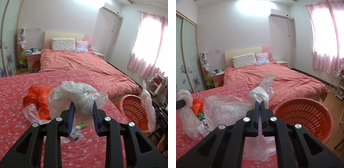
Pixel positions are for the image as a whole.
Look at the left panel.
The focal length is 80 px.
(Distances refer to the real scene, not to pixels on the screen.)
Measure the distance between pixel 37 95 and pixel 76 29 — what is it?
8.115 ft

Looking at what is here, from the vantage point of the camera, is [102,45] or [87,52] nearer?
[87,52]

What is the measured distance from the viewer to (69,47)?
6.571 feet

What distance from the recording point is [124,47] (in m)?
2.476

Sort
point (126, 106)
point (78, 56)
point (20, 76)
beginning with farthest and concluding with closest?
point (78, 56)
point (126, 106)
point (20, 76)

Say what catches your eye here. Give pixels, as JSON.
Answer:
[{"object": "bunched clear plastic bag", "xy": [79, 90]}, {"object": "flowered red bedspread", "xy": [0, 103]}]

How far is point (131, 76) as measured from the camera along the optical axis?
2.425 metres

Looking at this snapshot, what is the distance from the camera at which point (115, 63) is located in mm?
2973

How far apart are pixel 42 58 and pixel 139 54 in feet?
8.959

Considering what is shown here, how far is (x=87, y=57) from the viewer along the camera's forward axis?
1851 millimetres

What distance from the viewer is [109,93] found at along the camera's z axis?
33.15 inches

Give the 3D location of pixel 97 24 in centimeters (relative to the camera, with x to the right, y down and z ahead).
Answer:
(46.7, -204.8, 215.6)

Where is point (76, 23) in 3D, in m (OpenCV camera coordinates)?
(-0.208, -1.839, 1.911)

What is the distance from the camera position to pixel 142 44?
1.795 meters

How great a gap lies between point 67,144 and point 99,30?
303.6cm

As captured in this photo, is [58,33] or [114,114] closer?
[114,114]

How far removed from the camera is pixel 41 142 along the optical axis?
5.1 cm

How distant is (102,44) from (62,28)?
160.2 cm
